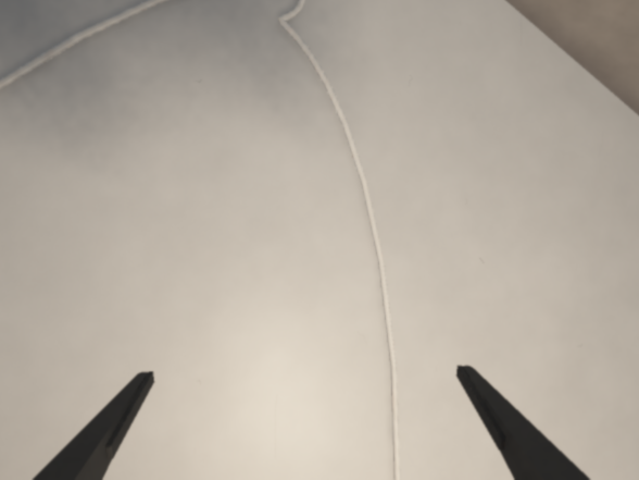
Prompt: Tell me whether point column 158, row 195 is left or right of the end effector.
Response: left

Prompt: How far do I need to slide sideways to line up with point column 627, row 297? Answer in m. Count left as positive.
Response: -0.279

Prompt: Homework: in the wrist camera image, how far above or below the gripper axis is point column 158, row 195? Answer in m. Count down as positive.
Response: -0.033

